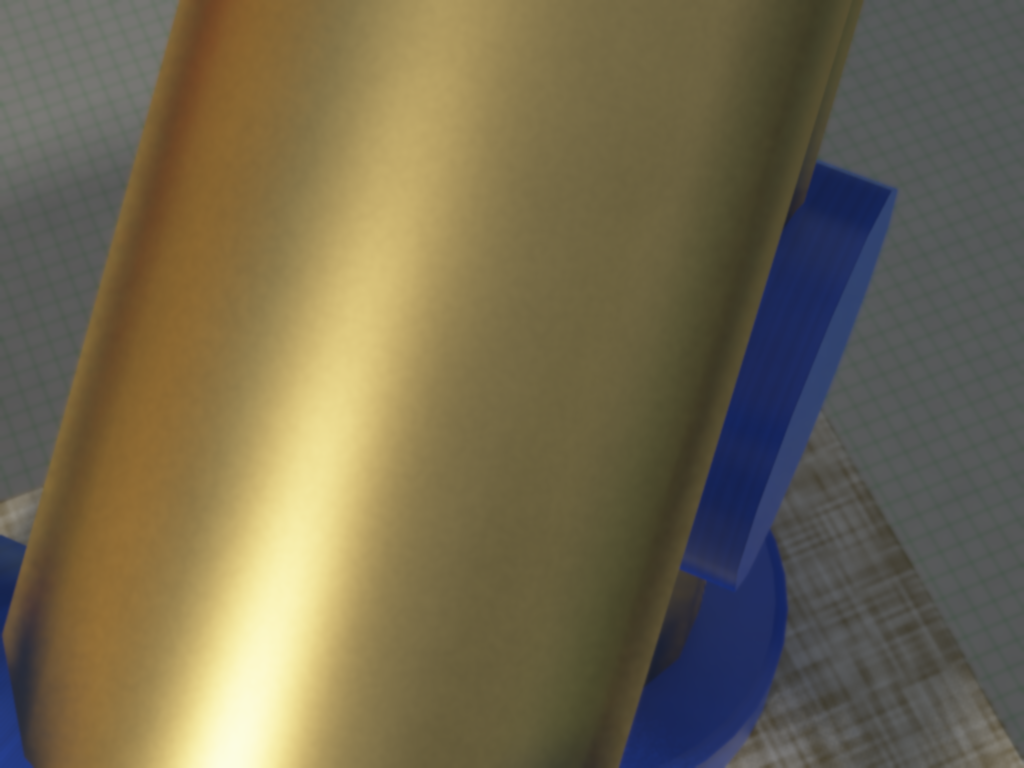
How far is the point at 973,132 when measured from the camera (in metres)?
1.854

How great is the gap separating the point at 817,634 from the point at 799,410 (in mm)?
221

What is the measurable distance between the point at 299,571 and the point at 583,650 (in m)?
0.032

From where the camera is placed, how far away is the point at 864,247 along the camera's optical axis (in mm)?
418

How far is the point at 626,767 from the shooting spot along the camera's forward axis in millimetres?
570

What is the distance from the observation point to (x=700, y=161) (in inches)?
8.29

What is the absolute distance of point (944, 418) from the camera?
5.627ft

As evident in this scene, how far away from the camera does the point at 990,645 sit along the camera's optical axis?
1620 millimetres

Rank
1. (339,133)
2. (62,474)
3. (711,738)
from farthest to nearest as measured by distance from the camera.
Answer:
(711,738) > (62,474) > (339,133)

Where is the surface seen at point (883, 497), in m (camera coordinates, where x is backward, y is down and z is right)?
(-1.680, 0.091, 0.298)

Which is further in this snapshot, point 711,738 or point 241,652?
point 711,738

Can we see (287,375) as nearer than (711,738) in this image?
Yes

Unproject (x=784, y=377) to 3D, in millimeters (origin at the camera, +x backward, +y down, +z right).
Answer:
(-406, -1, 53)

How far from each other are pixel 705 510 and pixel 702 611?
0.177 metres

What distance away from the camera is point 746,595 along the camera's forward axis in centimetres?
59.5

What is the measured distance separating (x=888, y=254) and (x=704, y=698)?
1256 mm

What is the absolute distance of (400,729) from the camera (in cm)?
20.8

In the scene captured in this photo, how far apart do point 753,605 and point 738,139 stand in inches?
15.45

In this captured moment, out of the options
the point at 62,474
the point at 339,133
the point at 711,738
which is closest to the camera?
the point at 339,133

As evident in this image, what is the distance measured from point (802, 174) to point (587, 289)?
20.9cm

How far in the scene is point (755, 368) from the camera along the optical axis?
0.407m

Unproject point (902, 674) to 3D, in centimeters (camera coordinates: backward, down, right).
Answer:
(-62.1, 8.6, 11.6)
